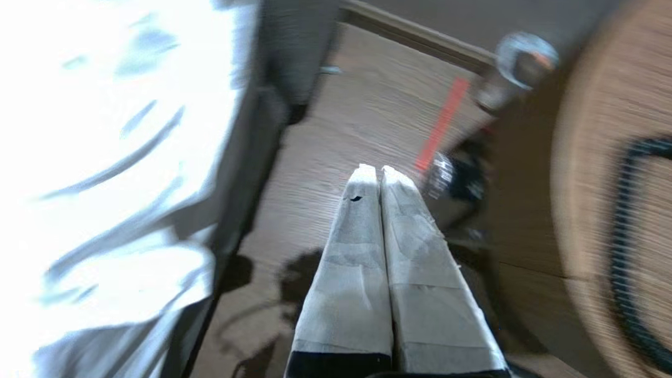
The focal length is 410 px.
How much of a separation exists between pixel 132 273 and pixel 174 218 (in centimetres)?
6.8

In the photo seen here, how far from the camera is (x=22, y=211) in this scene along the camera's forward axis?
0.256 m

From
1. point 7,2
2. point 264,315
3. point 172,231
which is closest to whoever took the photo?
point 7,2

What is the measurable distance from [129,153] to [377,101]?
0.696m

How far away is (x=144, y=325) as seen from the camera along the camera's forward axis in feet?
1.510

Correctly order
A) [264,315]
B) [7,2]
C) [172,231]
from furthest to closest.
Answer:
1. [264,315]
2. [172,231]
3. [7,2]

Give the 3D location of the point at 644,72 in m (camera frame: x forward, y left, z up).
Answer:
(0.296, -0.229, 0.087)

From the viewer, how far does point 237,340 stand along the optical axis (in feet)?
2.782

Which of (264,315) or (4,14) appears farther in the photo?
(264,315)

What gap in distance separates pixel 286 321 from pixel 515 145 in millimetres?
642

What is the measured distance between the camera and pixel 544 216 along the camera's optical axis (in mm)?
308

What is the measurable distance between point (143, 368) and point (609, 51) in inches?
23.31

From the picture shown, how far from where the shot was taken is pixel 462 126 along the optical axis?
931 millimetres

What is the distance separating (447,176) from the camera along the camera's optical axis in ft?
2.985

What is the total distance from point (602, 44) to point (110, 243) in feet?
1.316

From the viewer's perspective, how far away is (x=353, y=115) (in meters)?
0.922

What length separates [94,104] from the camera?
28.0cm

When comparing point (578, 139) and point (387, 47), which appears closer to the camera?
point (578, 139)

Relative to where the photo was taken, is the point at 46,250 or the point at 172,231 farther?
the point at 172,231

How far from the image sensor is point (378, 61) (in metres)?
0.940

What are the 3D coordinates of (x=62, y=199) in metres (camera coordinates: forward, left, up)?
(0.271, 0.186, -0.008)

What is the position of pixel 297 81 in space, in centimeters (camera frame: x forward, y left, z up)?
(65.1, 6.2, 17.3)
